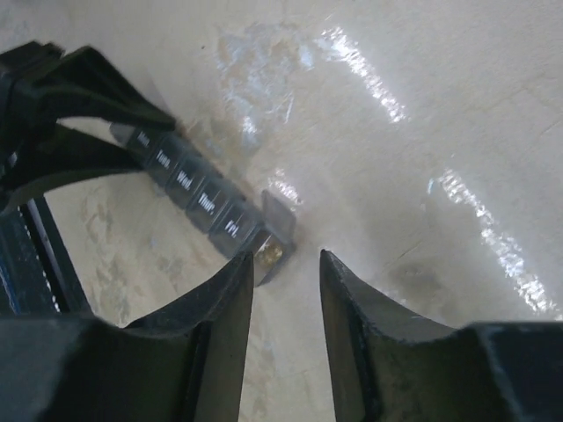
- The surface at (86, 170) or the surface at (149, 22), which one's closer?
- the surface at (86, 170)
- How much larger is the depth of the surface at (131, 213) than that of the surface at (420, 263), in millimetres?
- 106 mm
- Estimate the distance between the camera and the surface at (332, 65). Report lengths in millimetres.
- 244 mm
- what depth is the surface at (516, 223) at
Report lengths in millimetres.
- 197 mm
